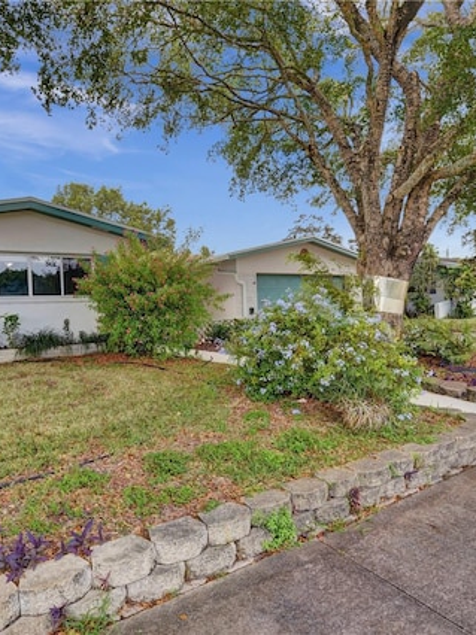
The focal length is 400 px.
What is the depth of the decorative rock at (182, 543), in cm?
225.4
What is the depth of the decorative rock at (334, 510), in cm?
283.8
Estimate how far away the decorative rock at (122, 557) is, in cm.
209.0
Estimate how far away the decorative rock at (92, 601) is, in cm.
200.6
